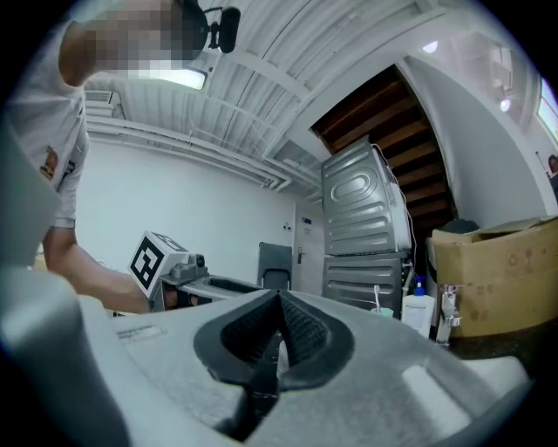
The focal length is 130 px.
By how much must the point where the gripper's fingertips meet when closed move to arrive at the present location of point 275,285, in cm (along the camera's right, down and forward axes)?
(-6.8, 95.8, 188.7)

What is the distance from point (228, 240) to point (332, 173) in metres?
1.701

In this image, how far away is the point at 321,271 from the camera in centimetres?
293.1

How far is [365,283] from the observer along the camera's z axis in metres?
0.636

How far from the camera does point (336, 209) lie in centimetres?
92.3

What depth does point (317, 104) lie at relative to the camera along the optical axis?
1.137 meters

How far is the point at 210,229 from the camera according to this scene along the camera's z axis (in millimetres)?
1850

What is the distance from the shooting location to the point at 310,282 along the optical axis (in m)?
2.654

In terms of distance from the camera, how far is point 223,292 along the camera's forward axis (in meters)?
0.136

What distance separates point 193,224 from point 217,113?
5.447 ft

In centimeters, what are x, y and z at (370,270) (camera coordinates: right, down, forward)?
(51.4, 27.1, 63.2)

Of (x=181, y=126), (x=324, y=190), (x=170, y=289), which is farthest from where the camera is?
(x=181, y=126)

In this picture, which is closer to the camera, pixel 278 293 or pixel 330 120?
pixel 278 293

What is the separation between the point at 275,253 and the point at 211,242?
1042 mm

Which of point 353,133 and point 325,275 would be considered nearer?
point 325,275

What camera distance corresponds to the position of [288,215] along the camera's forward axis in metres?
2.794

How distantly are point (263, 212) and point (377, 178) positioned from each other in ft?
6.522

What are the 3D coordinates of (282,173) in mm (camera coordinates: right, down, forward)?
(60, -926, 2411)

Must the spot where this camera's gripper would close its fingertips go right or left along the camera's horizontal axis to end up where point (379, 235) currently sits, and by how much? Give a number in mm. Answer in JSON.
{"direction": "right", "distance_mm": 573}

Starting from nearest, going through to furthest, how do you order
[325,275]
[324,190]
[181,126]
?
[325,275] < [324,190] < [181,126]

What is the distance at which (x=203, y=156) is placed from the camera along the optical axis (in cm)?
191.9

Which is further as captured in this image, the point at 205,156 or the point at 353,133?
the point at 205,156

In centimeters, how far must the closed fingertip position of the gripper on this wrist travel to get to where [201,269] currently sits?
13.9

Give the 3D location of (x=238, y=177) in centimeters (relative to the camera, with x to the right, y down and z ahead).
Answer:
(-77.8, -83.7, 235.0)

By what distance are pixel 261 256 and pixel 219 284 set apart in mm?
1886

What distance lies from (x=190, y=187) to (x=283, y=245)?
6.342ft

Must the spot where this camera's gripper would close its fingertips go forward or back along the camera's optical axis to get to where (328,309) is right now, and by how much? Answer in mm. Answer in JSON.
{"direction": "back", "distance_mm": 38}
